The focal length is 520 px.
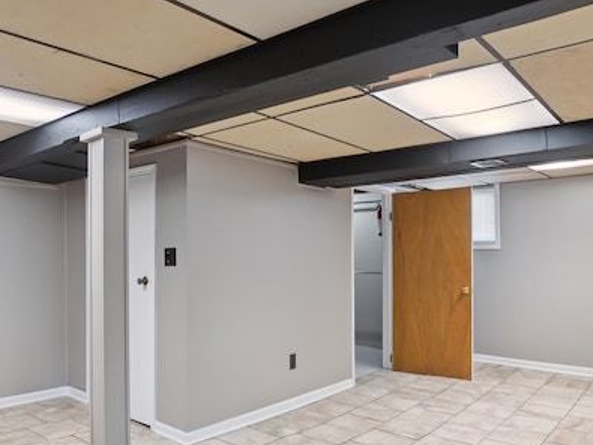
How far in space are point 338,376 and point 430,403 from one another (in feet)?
3.01

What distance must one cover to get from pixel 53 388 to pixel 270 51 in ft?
13.9

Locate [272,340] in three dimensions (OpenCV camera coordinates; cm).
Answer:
(-22, 104, 457)

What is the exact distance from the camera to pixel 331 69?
2161mm

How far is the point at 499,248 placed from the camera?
682 cm

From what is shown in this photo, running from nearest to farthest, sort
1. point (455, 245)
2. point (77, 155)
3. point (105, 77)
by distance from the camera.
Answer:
point (105, 77) < point (77, 155) < point (455, 245)

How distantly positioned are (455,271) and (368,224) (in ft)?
7.45

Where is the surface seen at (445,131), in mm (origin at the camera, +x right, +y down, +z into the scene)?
(1031, -631, 3891)

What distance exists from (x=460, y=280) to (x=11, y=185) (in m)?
4.79

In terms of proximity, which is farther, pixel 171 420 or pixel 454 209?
pixel 454 209

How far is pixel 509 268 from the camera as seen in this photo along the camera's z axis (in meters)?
6.73

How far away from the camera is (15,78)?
2.57 metres

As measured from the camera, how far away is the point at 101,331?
3014mm

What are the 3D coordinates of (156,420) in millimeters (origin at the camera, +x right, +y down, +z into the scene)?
(-1108, 1570, 3970)

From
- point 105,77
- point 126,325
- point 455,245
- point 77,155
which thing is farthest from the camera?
point 455,245

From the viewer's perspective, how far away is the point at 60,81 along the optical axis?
2.66 m

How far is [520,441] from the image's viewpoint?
4044 mm

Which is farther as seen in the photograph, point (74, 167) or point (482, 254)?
point (482, 254)

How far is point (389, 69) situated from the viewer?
7.18 ft

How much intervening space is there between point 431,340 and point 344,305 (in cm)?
131

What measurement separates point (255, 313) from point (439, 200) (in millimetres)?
2886

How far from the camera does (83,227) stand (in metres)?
4.91

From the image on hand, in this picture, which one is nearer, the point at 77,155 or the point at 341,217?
the point at 77,155
